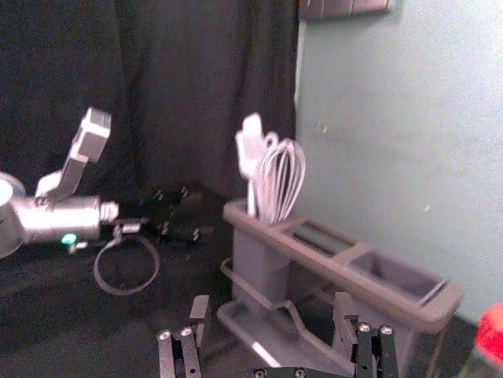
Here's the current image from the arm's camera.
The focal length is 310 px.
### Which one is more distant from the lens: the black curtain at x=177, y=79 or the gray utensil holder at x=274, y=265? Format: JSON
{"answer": "black curtain"}

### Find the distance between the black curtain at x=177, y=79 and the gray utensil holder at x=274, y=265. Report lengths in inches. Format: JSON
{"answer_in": 25.0}

